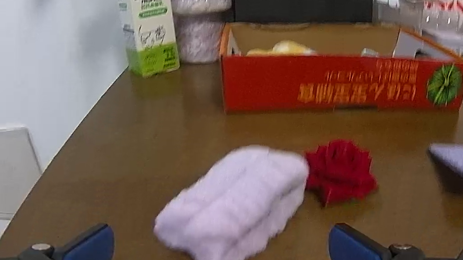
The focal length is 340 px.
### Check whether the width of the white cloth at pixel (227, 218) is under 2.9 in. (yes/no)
Yes.

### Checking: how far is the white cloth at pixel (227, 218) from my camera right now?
18.7 cm.

